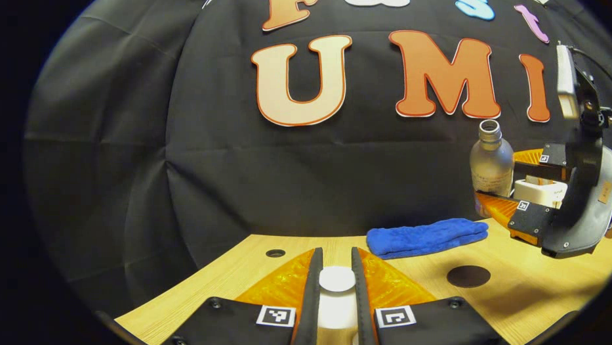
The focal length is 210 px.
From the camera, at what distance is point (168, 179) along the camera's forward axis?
60.9 centimetres

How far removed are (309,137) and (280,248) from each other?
380 millimetres

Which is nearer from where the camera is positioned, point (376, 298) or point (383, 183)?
point (376, 298)

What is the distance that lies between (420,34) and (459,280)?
30.42 inches

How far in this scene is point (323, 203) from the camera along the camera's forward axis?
63.4 centimetres

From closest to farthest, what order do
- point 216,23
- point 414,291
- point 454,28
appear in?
point 414,291 → point 454,28 → point 216,23

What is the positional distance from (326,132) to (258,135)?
0.666 ft

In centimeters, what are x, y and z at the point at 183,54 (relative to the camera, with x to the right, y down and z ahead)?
(-48.3, -48.4, 57.1)

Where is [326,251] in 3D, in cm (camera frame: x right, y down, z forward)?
(5.3, 25.4, 55.5)

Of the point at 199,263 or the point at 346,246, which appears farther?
the point at 199,263

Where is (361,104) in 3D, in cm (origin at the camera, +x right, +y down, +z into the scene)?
(15.3, -22.0, 55.0)

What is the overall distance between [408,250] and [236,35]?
938mm

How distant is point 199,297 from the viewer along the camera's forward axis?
0.946 feet

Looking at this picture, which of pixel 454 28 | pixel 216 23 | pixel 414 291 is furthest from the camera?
pixel 216 23

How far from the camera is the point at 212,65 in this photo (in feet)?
1.933

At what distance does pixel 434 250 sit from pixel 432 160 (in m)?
0.288

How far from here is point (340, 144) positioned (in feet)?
1.917

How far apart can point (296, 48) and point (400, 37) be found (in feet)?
1.094

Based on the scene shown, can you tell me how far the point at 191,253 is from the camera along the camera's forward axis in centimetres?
65.5

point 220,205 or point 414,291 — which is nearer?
point 414,291

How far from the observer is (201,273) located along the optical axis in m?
0.387

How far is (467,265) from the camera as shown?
318 millimetres

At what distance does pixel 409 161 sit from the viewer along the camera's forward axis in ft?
1.791
